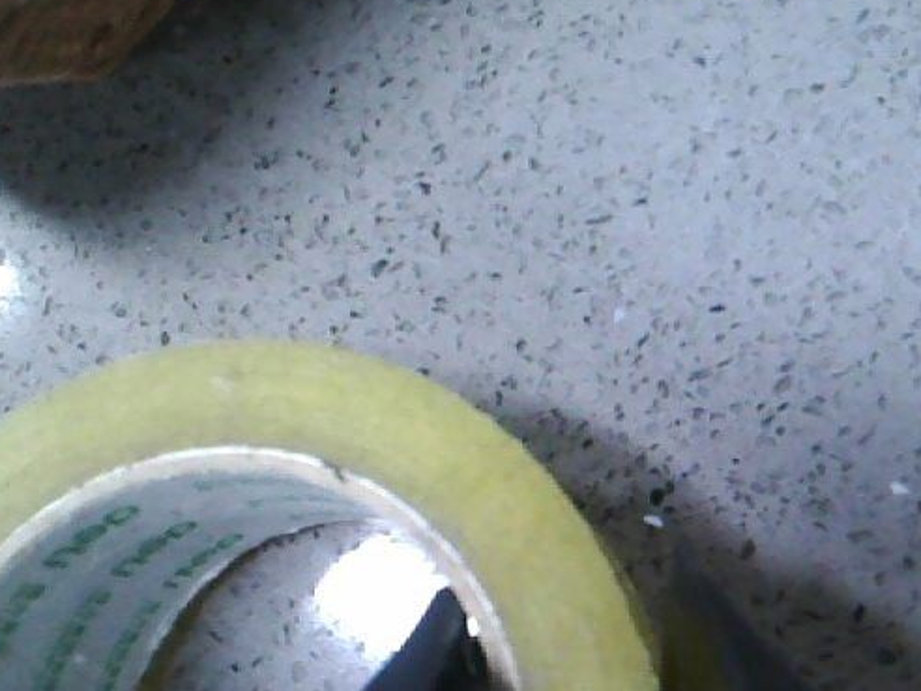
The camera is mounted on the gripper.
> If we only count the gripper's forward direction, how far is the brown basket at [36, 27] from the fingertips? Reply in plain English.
Looking down the gripper's axis, the fingertips are behind the brown basket at [36, 27] by 5.9 cm.
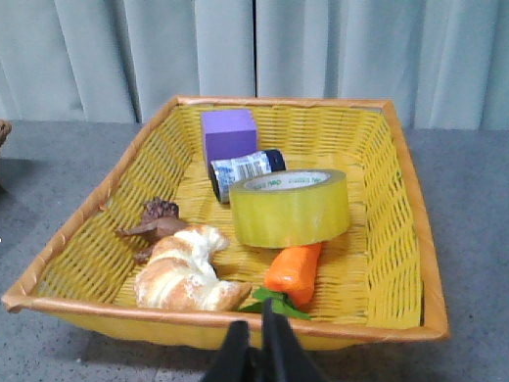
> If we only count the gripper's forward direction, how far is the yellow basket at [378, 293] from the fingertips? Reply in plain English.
Looking down the gripper's axis, the fingertips are behind the yellow basket at [378, 293] by 24.7 cm.
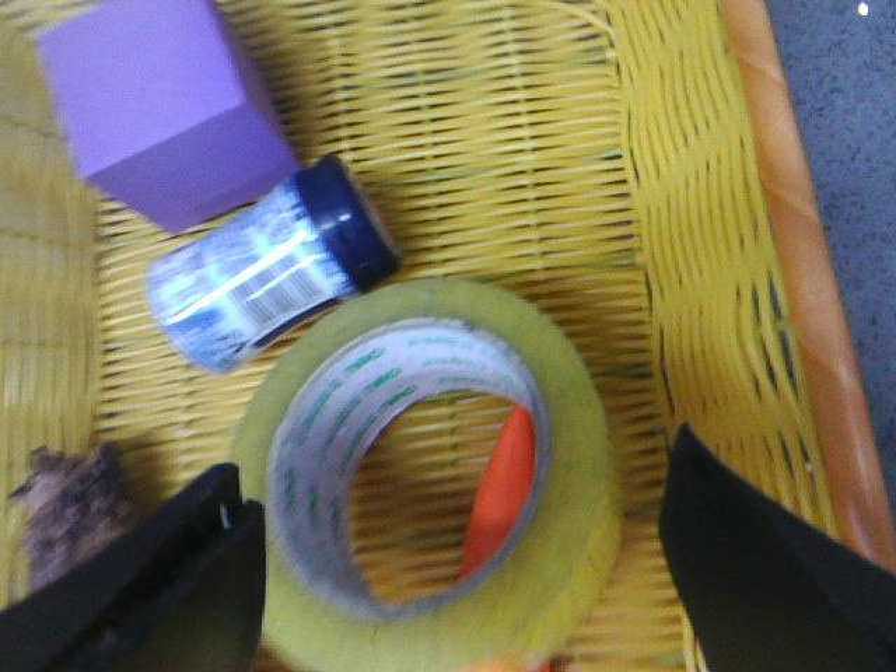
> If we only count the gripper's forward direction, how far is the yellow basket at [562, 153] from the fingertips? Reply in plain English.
Looking down the gripper's axis, the fingertips are behind the yellow basket at [562, 153] by 17.7 cm.
